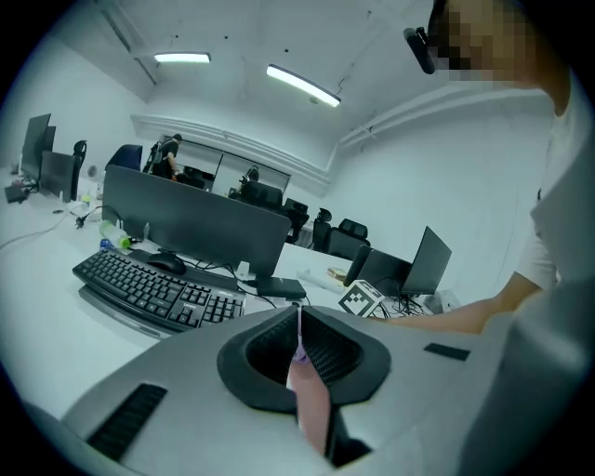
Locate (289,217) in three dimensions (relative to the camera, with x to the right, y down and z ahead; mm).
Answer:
(-172, -393, 2665)

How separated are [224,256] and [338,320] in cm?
47.5

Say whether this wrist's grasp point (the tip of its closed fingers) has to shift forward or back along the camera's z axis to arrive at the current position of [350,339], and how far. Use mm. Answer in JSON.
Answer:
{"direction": "back", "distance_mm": 50}

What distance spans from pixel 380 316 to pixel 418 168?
6.152ft

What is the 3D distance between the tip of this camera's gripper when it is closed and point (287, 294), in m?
0.39

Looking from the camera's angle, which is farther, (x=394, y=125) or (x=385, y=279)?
(x=394, y=125)

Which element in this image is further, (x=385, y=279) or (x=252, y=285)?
(x=385, y=279)

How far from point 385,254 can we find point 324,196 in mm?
3182

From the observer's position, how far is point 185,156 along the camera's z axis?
264.8cm

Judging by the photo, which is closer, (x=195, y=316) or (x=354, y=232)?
(x=195, y=316)

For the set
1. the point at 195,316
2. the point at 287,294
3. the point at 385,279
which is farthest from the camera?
the point at 385,279

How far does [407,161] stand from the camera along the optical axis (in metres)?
1.52

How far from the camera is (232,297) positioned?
30.6cm

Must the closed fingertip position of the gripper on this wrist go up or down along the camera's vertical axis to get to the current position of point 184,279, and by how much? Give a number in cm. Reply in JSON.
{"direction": "down", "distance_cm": 5.0}

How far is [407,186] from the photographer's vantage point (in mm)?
1488

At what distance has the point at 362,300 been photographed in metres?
0.24

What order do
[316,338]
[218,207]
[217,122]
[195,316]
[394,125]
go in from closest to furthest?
[316,338] < [195,316] < [218,207] < [394,125] < [217,122]

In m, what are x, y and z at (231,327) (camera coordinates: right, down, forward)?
(-0.039, 0.053, 0.069)

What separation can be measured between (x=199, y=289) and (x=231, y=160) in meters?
3.65

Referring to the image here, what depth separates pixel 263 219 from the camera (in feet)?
1.50

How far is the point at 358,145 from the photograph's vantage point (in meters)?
2.69

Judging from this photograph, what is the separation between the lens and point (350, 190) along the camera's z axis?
2.65 m

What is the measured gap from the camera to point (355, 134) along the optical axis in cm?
228.1

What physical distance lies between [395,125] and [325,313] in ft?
10.16

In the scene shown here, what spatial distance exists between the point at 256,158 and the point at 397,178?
292.8 cm

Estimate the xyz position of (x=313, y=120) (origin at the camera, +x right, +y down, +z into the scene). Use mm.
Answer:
(341, -2638, 2611)

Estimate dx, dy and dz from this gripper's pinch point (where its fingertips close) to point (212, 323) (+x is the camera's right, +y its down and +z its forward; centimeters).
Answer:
(-17.5, 11.3, 11.3)
